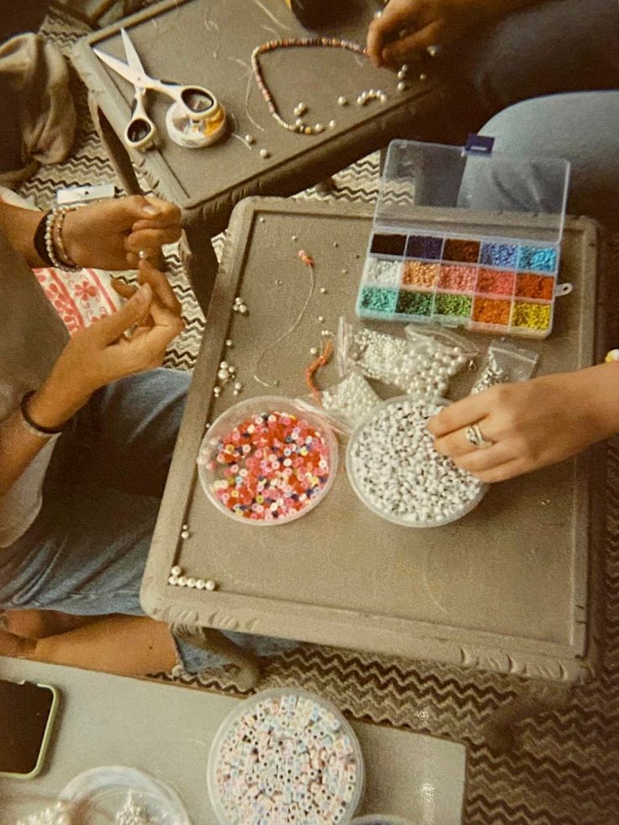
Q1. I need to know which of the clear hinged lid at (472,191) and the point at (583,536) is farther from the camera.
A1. the clear hinged lid at (472,191)

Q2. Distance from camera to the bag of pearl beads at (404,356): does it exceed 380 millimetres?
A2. yes

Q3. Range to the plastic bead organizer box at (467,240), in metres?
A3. 0.938 metres

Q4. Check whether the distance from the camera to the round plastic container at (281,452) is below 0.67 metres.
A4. no

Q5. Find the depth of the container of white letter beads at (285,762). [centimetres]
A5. 90.0 centimetres

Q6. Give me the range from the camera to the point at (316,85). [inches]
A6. 43.8 inches

